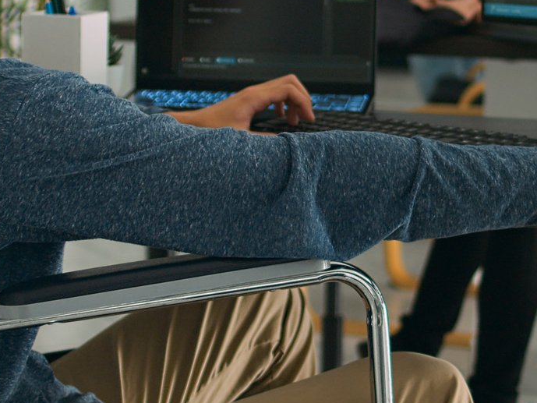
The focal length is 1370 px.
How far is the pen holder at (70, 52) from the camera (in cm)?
185.4
